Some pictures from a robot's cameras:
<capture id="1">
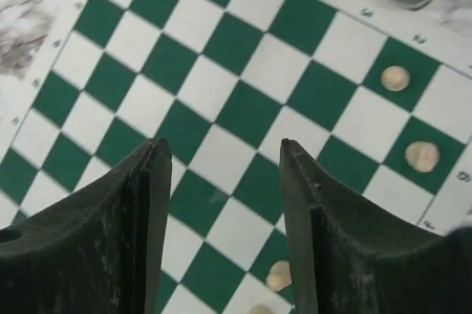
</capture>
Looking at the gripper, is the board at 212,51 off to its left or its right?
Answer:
Left.
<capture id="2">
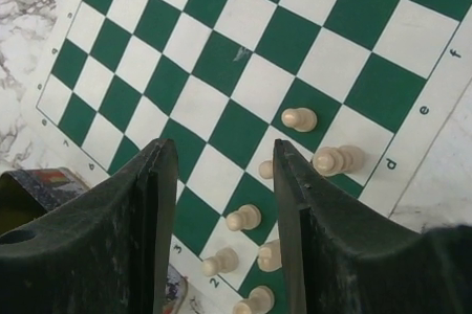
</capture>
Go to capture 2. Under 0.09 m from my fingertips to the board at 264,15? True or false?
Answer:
False.
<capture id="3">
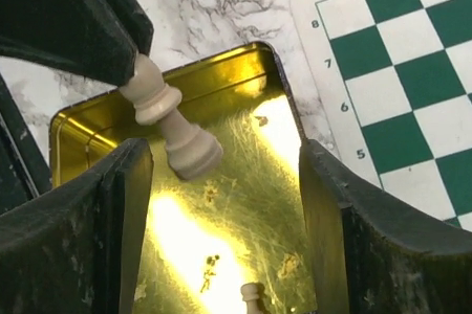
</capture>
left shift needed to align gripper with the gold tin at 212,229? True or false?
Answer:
True.
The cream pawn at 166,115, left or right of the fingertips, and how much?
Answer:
Left by 0.016 m.
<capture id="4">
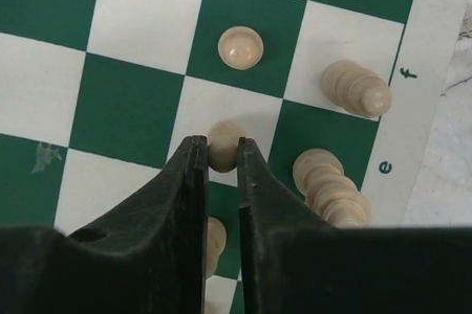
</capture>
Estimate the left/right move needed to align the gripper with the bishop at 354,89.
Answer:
Right by 0.040 m.
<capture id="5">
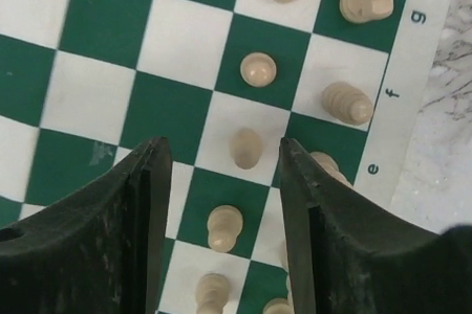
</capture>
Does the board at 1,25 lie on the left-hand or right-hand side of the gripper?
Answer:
Left.
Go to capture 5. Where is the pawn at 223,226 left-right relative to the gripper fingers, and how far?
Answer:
Left by 0.002 m.
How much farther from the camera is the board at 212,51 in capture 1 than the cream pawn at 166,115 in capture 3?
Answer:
0.203 m.
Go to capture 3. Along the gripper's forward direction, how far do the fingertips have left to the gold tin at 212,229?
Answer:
0.045 m.
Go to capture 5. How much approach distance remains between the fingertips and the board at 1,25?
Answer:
0.077 m.
